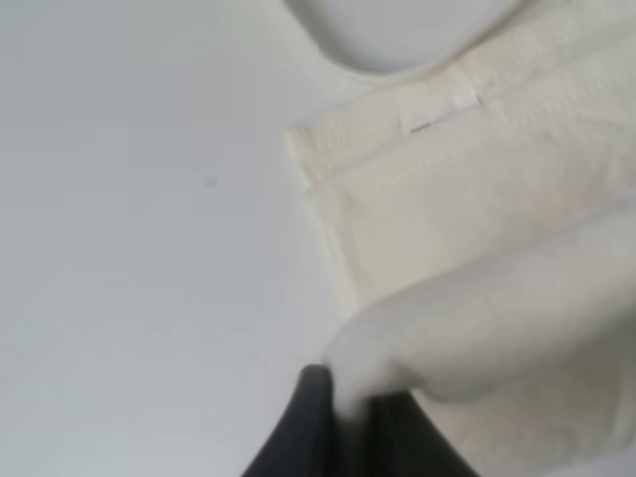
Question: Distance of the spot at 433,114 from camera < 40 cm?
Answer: yes

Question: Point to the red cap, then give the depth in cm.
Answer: can't see any red cap

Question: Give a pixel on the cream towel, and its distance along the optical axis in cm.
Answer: 478,209, 20.7 cm

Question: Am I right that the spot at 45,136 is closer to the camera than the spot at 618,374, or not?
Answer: no

